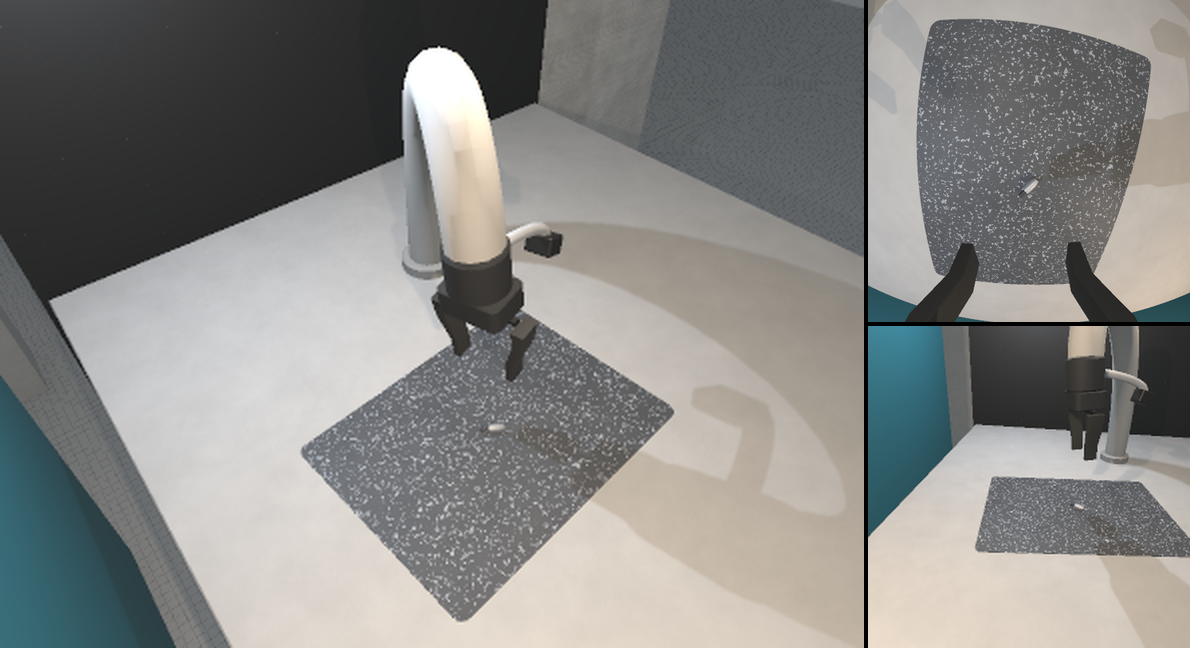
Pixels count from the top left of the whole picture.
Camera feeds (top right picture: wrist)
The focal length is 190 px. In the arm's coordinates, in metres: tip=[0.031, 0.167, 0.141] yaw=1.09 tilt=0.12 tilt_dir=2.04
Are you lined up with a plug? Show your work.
Plug: at (1029, 187)
Going straight down, the gripper lands at: (1017, 185)
Offset right in the image ≈ 0.014 m
Offset up in the image ≈ 0.003 m
Image right, in the arm's axes = (cos(yaw), sin(yaw)) = (cos(1.09), sin(1.09)) = (0.462, 0.887)
Image up, in the arm's axes = (-sin(yaw), cos(yaw)) = (-0.887, 0.462)
Move = offset right × image right + offset up × image up = 0.014 × (0.462, 0.887) + 0.003 × (-0.887, 0.462) = (0.004, 0.014) m
Target = tip + move = (0.031, 0.167) + (0.004, 0.014) = (0.035, 0.181) m
Distance to move = √(0.004² + 0.014²) = 0.015 m
Lined up (within 0.02 m)? 0.015 < 0.02, so yes
